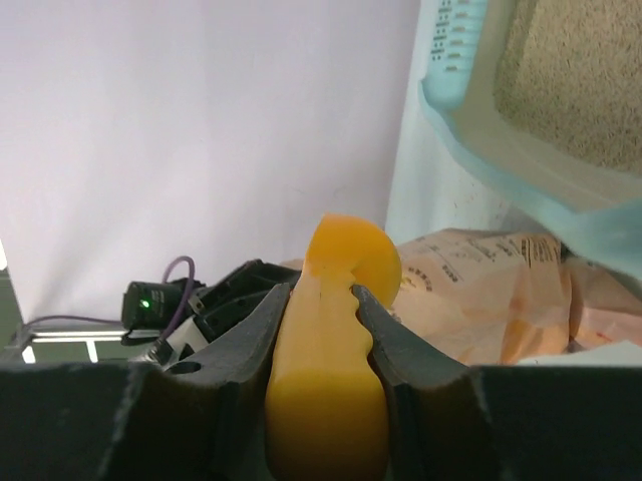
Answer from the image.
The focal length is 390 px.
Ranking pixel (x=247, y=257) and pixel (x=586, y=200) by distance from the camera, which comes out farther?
Pixel (x=247, y=257).
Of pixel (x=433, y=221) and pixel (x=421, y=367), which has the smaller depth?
Pixel (x=421, y=367).
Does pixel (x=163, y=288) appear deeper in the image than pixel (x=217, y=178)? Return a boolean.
False
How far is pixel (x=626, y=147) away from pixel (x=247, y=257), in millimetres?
850 millimeters.
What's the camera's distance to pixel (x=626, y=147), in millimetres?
320 millimeters.
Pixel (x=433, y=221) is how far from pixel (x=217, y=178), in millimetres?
518 millimeters.
